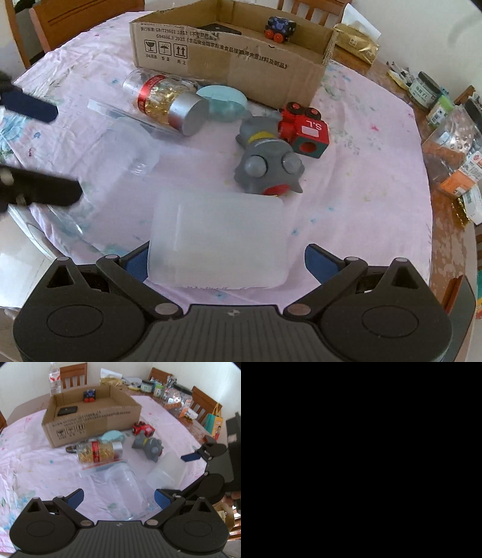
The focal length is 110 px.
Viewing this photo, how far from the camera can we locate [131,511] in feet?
0.609

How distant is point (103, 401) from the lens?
0.397 meters

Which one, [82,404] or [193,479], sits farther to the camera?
[82,404]

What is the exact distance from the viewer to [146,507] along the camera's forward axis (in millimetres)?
191

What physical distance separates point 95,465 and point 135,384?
0.664 m

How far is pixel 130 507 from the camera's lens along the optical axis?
7.44 inches

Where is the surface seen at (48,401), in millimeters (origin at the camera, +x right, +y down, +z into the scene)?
(-368, -321, 427)

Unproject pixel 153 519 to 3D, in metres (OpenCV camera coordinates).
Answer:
(0.022, 0.035, 0.062)

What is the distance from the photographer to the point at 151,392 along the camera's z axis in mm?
571

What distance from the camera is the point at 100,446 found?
21.0 centimetres

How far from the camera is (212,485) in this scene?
0.111m

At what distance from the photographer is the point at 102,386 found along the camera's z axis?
378 millimetres

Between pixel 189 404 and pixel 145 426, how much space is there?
29.8 cm

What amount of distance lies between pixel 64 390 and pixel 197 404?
45.65 inches

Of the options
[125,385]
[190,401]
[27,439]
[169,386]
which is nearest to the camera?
[27,439]

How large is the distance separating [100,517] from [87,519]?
0.410 ft

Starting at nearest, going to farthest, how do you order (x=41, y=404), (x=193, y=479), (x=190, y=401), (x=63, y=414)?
(x=193, y=479) → (x=63, y=414) → (x=190, y=401) → (x=41, y=404)

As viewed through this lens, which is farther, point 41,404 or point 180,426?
point 41,404

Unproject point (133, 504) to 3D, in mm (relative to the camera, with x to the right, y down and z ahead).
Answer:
(26, 75, 193)

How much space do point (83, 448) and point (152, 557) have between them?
7.90 inches

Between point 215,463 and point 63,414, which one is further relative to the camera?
point 63,414

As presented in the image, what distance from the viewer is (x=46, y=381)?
2.558 ft

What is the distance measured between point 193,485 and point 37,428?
444 mm
